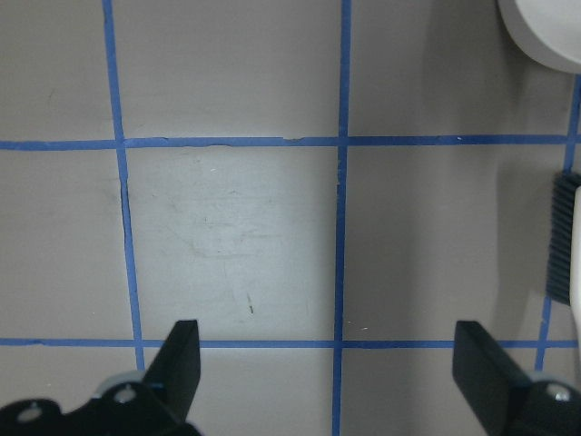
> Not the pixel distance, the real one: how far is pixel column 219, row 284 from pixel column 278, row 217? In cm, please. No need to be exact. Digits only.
11
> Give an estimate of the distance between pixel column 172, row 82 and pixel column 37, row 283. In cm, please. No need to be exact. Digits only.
28
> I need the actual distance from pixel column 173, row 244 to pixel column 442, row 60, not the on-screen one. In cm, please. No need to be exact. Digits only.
35
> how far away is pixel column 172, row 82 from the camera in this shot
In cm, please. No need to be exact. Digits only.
44
